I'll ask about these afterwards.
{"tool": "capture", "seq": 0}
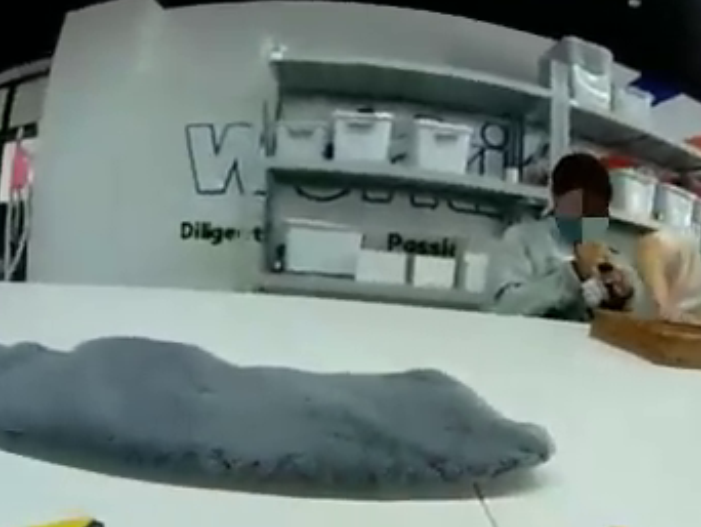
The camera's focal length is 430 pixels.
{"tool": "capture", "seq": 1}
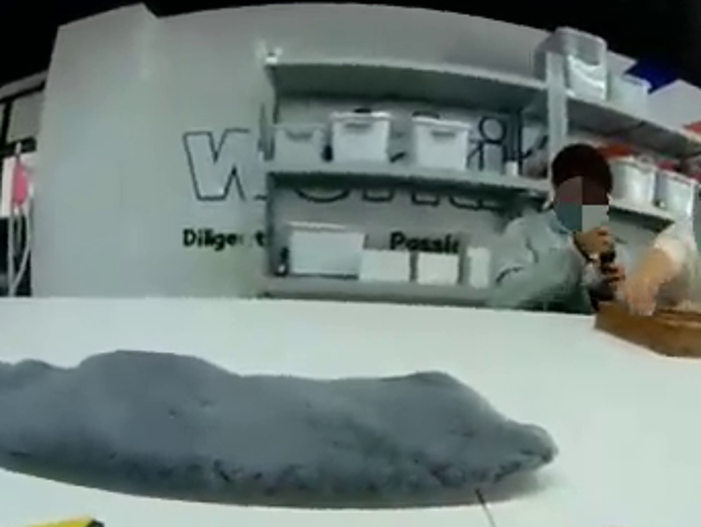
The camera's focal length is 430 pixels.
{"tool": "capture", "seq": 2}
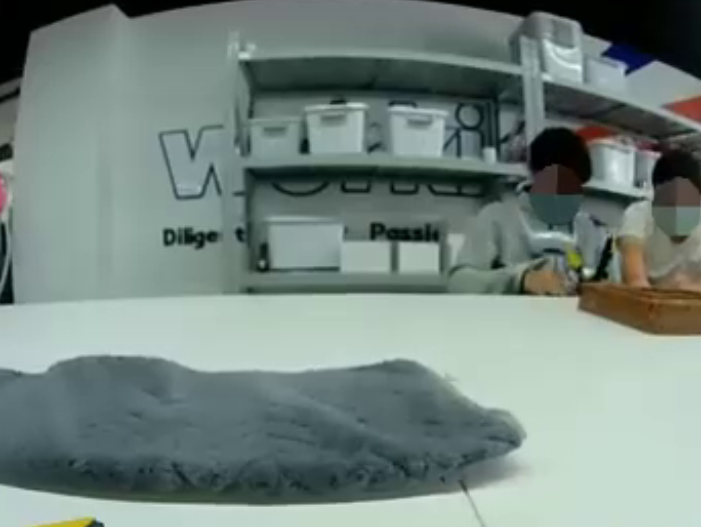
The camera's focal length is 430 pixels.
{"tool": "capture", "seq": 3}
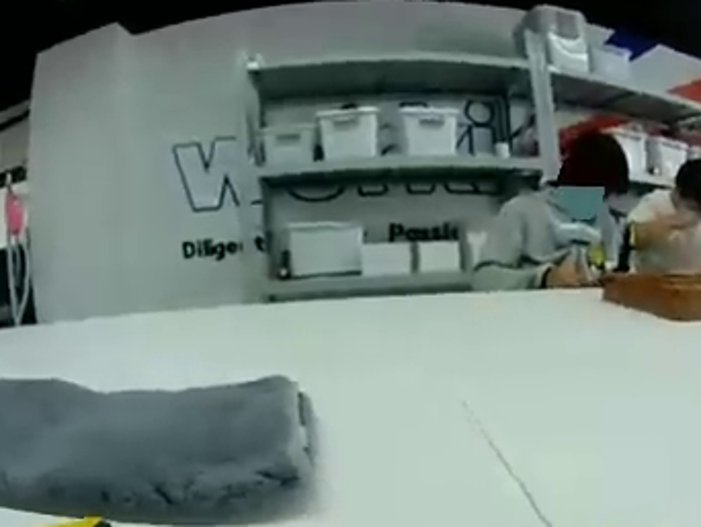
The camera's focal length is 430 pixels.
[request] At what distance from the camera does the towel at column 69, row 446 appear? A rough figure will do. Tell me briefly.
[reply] Looks like 22 cm.
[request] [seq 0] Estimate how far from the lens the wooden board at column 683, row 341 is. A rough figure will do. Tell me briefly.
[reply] Roughly 55 cm.
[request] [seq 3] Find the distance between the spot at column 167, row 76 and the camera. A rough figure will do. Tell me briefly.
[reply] Around 259 cm.
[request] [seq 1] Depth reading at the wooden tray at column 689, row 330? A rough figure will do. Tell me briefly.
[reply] The depth is 54 cm.
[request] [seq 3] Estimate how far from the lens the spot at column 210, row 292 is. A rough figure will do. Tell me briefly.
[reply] I'd say 267 cm.
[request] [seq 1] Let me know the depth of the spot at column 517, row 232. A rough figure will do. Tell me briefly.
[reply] It's about 138 cm away.
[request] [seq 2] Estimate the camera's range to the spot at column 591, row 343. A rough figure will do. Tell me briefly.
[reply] Approximately 50 cm.
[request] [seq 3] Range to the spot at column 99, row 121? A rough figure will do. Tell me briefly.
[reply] Roughly 250 cm.
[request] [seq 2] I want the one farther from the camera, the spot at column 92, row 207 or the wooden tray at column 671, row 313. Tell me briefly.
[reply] The spot at column 92, row 207 is the more distant one.
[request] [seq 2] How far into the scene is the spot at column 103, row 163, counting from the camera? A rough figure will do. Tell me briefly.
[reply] The depth is 250 cm.
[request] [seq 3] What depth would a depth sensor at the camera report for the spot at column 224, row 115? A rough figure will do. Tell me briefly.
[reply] Around 264 cm.
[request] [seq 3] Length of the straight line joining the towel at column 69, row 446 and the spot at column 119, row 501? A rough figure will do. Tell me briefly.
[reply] About 9 cm, straight-line.
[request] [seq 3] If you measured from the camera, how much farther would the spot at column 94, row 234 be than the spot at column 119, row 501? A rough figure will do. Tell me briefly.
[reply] Around 238 cm deeper.
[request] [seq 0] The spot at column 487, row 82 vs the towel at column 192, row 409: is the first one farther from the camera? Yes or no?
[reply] Yes
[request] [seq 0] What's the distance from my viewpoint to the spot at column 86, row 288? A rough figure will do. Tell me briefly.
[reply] I'd estimate 90 cm.
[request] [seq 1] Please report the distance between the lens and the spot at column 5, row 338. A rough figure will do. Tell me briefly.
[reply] About 49 cm from the camera.
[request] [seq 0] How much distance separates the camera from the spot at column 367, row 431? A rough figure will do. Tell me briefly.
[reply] Roughly 23 cm.
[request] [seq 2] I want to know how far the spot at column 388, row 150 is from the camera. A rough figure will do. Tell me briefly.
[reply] The spot at column 388, row 150 sits about 207 cm away.
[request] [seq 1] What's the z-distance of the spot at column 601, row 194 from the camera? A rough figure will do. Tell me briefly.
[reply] Roughly 130 cm.
